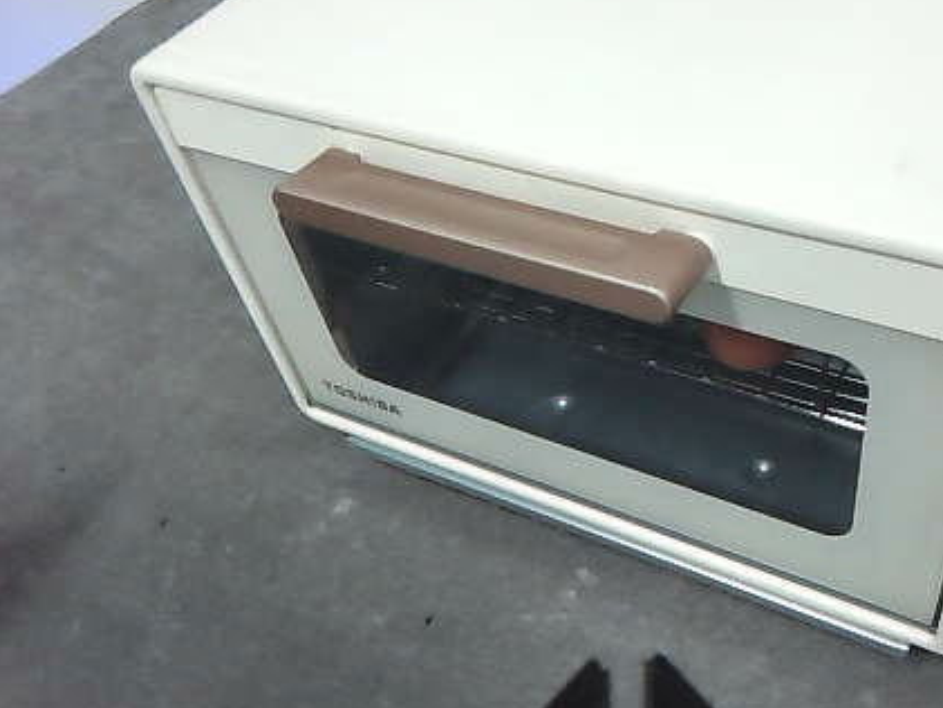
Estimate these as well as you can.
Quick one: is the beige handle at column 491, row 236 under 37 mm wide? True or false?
True.
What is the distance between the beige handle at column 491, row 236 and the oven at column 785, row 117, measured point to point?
88 mm.
